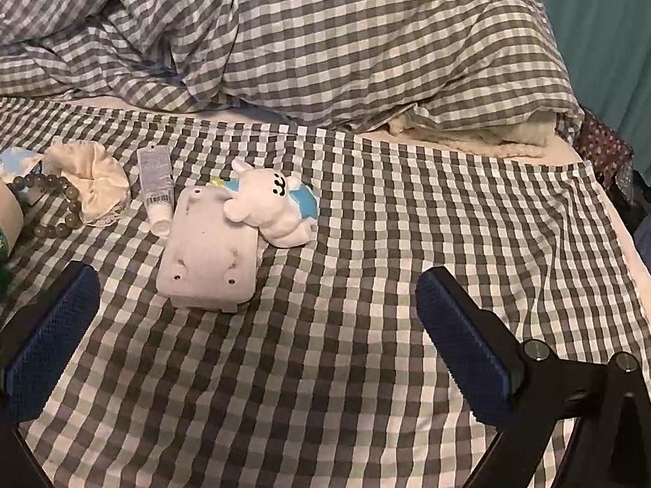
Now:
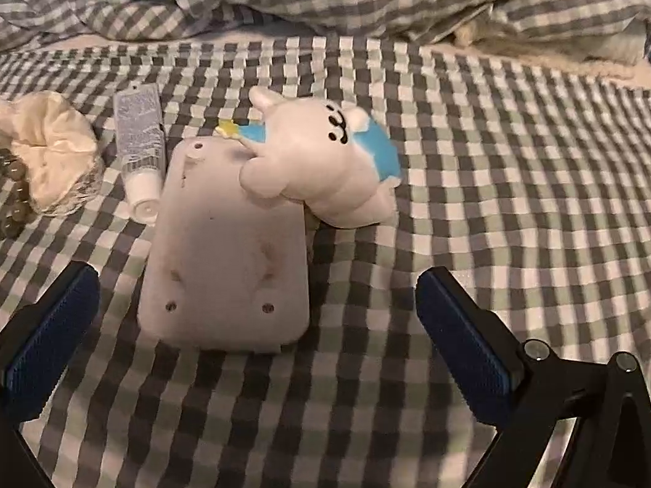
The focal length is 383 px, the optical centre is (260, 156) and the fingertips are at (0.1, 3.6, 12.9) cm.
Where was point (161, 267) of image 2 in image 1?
[171, 257]
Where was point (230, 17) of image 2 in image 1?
[224, 102]
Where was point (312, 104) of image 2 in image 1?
[267, 172]
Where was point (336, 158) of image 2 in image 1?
[276, 203]
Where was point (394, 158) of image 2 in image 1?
[314, 207]
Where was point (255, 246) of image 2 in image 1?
[227, 248]
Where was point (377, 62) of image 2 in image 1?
[321, 146]
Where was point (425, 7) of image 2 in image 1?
[361, 107]
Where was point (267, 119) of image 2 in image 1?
[240, 179]
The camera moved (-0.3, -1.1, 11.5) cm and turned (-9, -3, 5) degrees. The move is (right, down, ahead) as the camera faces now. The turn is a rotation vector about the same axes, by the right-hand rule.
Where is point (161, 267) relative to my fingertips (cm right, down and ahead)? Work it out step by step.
In image 1: (171, 257)
Lens distortion: small
Without the rotation = (171, 257) rotated by (9, 3, -5) degrees = (200, 200)
Shift in y = 200 - 267 = -67 px
Pixels from centre = 200 - 156 = 44 px
Depth = (focal length · move down - pixels from centre · move ahead) / shift = (383 · (-1.1) - 44 · 11.5) / (-67) = (-421.3 - 506) / (-67) = -927.3 / (-67) = 13.8 cm
Right of the camera ≈ -3.8 cm
Down from the camera ≈ 4.2 cm
Offset = (right, down, depth) - fingertips = (-3.8, 4.2, 13.8) - (0.1, 3.6, 12.9) = (-3.9, 0.6, 0.9) cm
Would closing now pinch that exact spot? maybe
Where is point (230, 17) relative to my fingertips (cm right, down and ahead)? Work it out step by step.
In image 1: (224, 102)
Lens distortion: too large to triangulate
Depth by eye ≈ 28.5 cm
Right of the camera ≈ -2.3 cm
Down from the camera ≈ -10.9 cm
Offset = (right, down, depth) - fingertips = (-2.3, -10.9, 28.5) - (0.1, 3.6, 12.9) = (-2.4, -14.5, 15.6) cm
Would closing now pinch that exact spot? no
